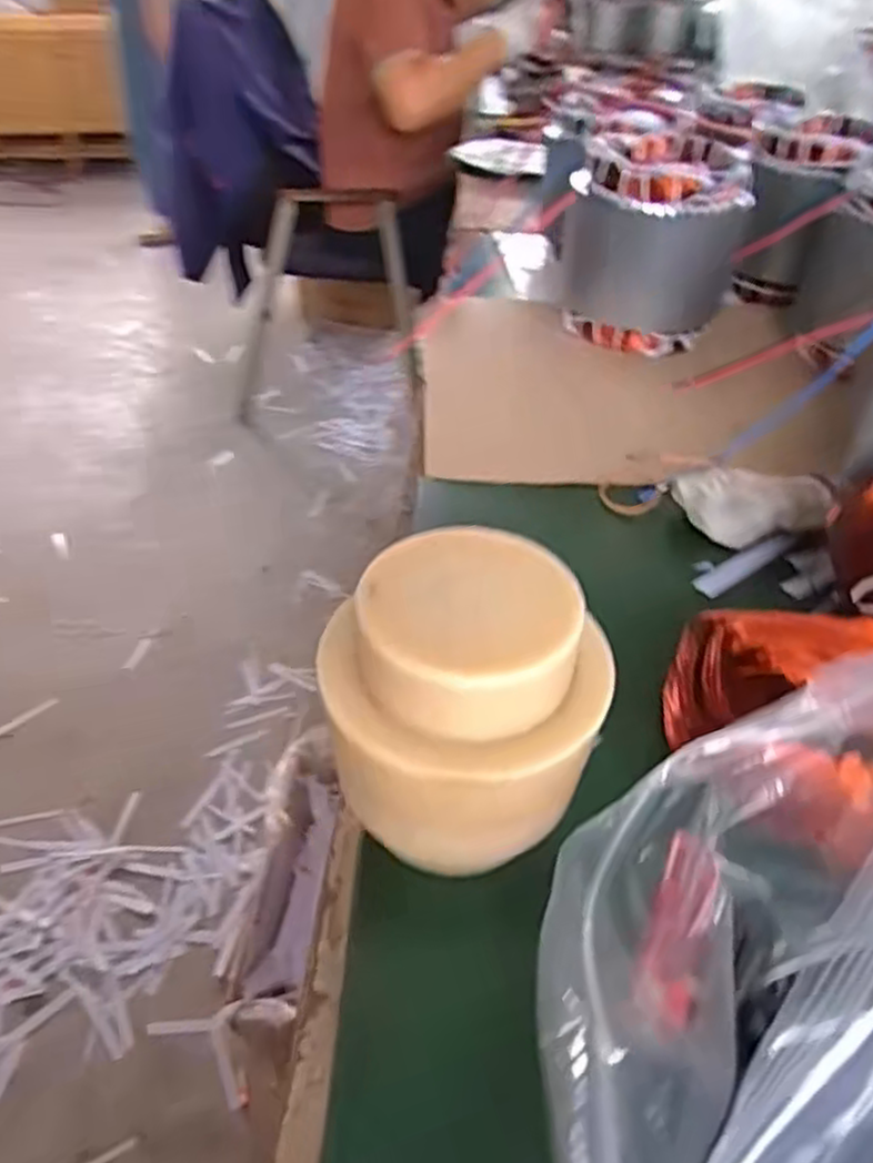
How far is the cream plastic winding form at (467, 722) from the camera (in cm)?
32.0
